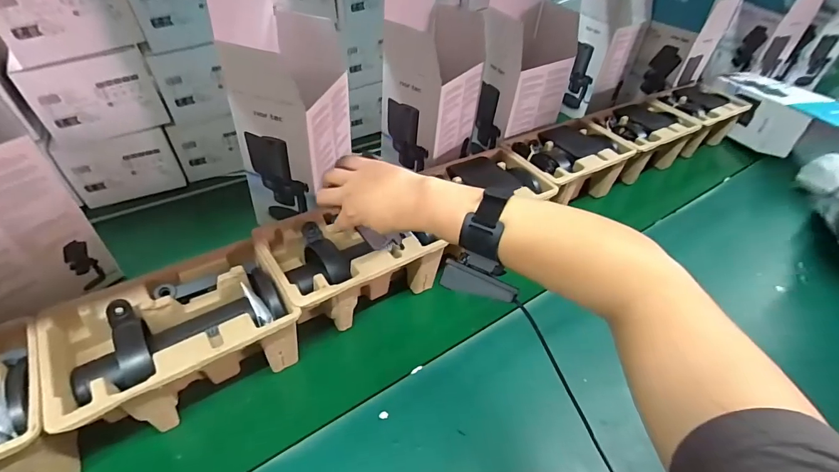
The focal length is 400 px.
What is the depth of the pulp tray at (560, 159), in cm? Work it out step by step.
Edges: (501, 144), (636, 152)
Actual size ≈ 26.2 cm
Size in the image = √((636 - 501)² + (152 - 144)²) = 135 px
Distance from the camera = focal length · actual size / size in the image = 400 · 26.2 / 135 = 77.6 cm
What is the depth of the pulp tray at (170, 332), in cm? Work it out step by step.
Edges: (41, 398), (300, 311)
Actual size ≈ 30.9 cm
Size in the image = √((300 - 41)² + (398 - 311)²) = 273 px
Distance from the camera = focal length · actual size / size in the image = 400 · 30.9 / 273 = 45.3 cm
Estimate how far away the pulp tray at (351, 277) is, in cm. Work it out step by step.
Edges: (252, 234), (435, 278)
Actual size ≈ 26.1 cm
Size in the image = √((435 - 252)² + (278 - 234)²) = 188 px
Distance from the camera = focal length · actual size / size in the image = 400 · 26.1 / 188 = 55.5 cm
